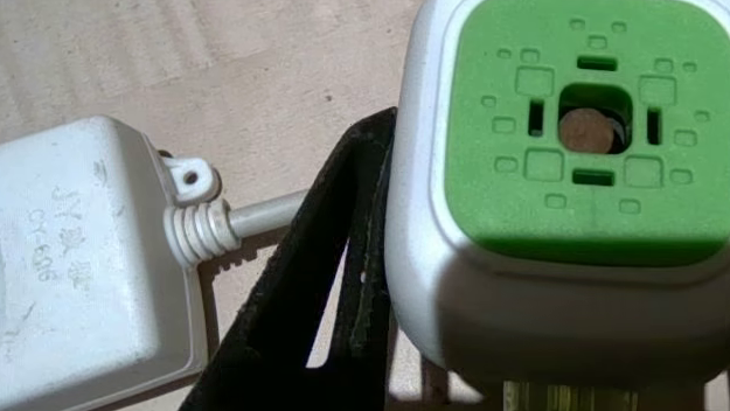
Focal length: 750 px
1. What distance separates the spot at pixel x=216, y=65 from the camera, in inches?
8.0 in
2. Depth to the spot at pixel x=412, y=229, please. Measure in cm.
9.0 cm
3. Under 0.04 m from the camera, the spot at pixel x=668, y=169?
no
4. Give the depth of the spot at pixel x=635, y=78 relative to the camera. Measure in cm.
9.0 cm
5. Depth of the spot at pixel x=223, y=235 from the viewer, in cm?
17.3 cm
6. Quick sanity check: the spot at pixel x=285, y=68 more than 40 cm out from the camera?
no
